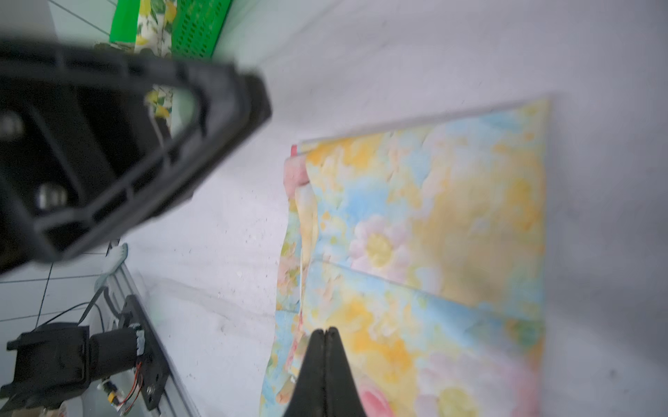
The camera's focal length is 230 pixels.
Can you tell me which is farther away, the surface at (549,236) or the surface at (268,200)?
The surface at (268,200)
Can you tell me which is farther away, the surface at (231,197) or the surface at (284,197)?
The surface at (231,197)
Can you tell me which is farther away, the surface at (343,364) or the surface at (390,402)?
The surface at (390,402)
What is the distance between the camera and the surface at (398,310)?
Around 15 cm
